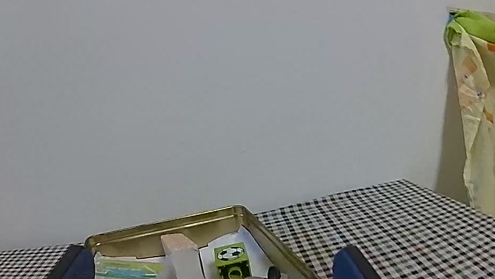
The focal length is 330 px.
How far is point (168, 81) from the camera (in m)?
0.49
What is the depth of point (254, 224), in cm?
39.3
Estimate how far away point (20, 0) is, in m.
0.44
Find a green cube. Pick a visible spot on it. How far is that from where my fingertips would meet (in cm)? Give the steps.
Where the fingertips would meet: pixel (215, 246), depth ≈ 12.9 cm
Green cube: pixel (230, 258), depth ≈ 32.2 cm
Forward = object depth - fingertip depth = 32.2 - 12.9 = 19.3 cm
Right of the fingertips ≈ 1.7 cm
Down from the fingertips ≈ 6.8 cm
Distance = √(forward² + right² + down²) = √(19.3² + 1.7² + 6.8²) = 20.5 cm
